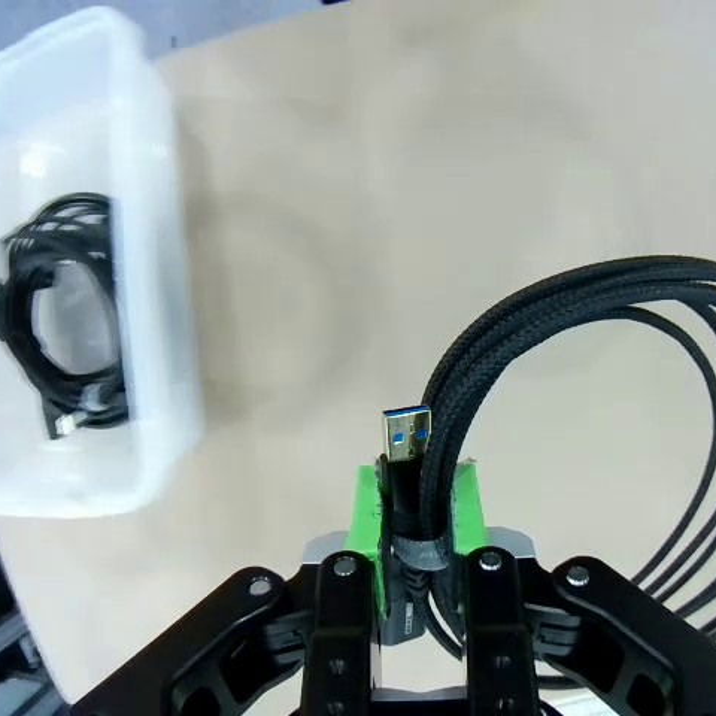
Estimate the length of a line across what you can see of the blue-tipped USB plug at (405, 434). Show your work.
Actual span ≈ 1.1 cm
Opposite edges: (385, 434), (430, 434)
Span in the image = 430 - 385 = 45 px
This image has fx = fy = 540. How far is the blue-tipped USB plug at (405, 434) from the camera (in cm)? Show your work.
Distance from the camera = focal length × actual span / span in the image = 540 × 1.1 / 45 = 13.2 cm
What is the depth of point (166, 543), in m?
0.397
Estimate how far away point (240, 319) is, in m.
0.381
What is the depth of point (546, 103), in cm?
36.0
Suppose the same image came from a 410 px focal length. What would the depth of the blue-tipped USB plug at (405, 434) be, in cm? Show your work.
Distance from the camera = focal length × actual span / span in the image = 410 × 1.1 / 45 = 10.0 cm
